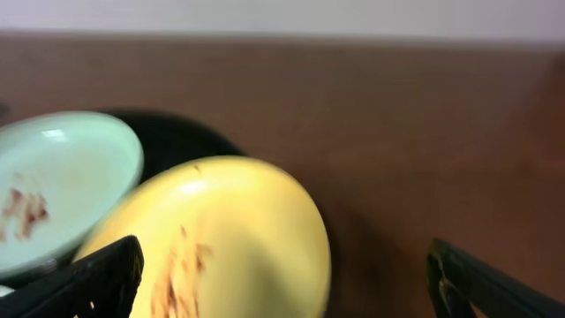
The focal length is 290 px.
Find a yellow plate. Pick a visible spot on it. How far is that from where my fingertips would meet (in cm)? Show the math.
Where the fingertips would meet: pixel (279, 263), depth ≈ 9.5 cm
Yellow plate: pixel (238, 238), depth ≈ 22.3 cm
Forward = object depth - fingertip depth = 22.3 - 9.5 = 12.8 cm
Right of the fingertips ≈ -3.2 cm
Down from the fingertips ≈ 2.8 cm
Total distance = sqrt(forward^2 + right^2 + down^2) = sqrt(12.8^2 + (-3.2)^2 + 2.8^2) = 13.5 cm
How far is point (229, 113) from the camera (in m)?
0.37
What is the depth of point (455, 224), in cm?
25.9
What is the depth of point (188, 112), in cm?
37.1
